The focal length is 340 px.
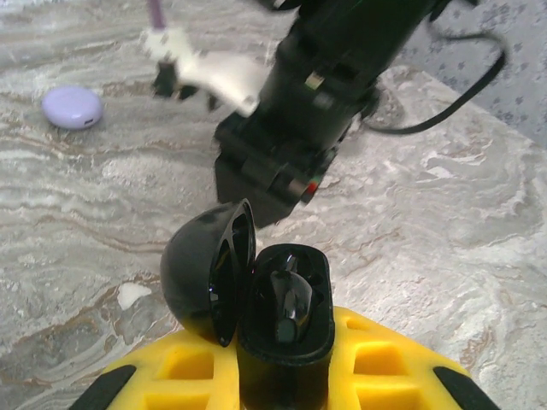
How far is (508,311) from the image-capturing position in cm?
30.3

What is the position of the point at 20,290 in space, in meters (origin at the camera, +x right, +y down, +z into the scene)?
(-0.168, 0.056, 0.217)

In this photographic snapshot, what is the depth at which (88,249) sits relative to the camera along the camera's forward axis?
24.5 centimetres

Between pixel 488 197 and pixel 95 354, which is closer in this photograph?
pixel 95 354

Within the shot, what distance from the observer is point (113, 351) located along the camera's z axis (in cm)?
20.8

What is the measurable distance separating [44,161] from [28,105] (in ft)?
0.259

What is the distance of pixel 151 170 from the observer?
305 mm

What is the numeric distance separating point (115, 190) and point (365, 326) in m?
0.261

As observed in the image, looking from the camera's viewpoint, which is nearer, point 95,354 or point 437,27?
point 95,354

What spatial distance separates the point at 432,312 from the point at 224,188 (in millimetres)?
203

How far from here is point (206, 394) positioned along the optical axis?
0.055m

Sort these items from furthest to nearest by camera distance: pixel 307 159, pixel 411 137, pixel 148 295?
pixel 411 137 > pixel 148 295 > pixel 307 159

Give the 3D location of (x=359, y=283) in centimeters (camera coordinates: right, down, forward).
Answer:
(6.9, 6.6, 28.3)

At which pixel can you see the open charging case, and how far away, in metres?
(285, 342), 0.064 metres

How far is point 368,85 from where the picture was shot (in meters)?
0.177

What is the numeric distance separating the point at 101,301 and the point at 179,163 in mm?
142

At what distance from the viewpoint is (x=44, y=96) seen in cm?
30.4

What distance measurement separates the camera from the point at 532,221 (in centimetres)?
39.3
